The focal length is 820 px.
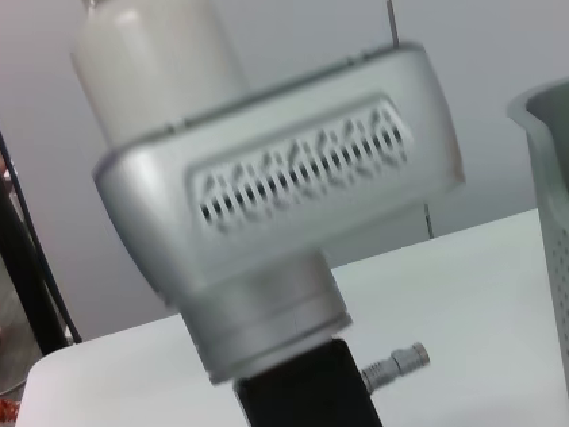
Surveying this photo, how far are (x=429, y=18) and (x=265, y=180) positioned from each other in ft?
1.731

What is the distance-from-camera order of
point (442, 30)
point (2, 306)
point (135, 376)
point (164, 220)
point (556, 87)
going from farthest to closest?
point (2, 306) > point (442, 30) > point (135, 376) > point (556, 87) > point (164, 220)

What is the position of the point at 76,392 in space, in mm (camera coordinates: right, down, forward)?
(-156, 135, 633)

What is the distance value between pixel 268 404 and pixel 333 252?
531 mm

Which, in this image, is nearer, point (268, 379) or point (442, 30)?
point (268, 379)

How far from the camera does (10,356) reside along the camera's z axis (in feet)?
7.617

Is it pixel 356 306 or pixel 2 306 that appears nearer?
pixel 356 306

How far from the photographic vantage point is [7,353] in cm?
233.4

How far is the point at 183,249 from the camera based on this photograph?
26.3 centimetres

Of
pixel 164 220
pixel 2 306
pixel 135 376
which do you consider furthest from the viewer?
pixel 2 306

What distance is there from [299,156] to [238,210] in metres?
0.026

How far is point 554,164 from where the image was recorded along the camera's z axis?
367mm

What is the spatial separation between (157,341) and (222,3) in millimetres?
302

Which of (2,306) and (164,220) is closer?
(164,220)

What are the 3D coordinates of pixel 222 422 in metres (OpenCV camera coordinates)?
(-0.041, 0.139, 0.548)

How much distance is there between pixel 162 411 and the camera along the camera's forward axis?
1.898 feet

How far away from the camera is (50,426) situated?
0.598 metres

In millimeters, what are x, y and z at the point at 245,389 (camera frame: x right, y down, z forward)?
(-14, 65, 303)

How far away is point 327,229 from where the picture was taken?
26.7 cm

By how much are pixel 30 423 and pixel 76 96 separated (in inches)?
12.03

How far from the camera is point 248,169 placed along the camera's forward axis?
265 millimetres

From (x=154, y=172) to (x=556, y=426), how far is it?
0.309 metres

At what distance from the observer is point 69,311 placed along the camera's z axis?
33.88 inches
